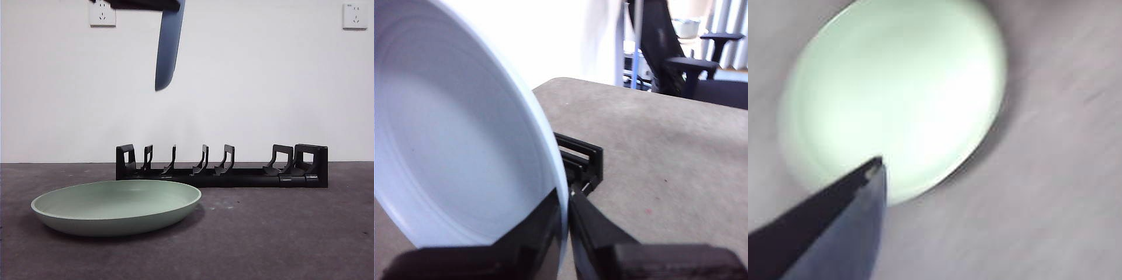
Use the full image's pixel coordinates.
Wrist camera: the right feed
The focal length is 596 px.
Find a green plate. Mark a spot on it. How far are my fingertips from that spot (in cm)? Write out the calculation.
Where the fingertips would meet: at (1019, 172), depth ~ 13.4 cm
Green plate: at (896, 85), depth ~ 53.5 cm
Ahead = object depth - fingertip depth = 53.5 - 13.4 = 40.1 cm
Right of the fingertips ~ -11.0 cm
Down from the fingertips ~ 0.0 cm
Straight-line distance = sqrt(ahead**2 + right**2 + down**2) = sqrt(40.1**2 + (-11.0)**2 + 0.0**2) = 41.6 cm
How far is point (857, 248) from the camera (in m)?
0.110
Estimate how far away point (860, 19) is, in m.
0.558
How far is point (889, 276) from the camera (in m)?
0.470
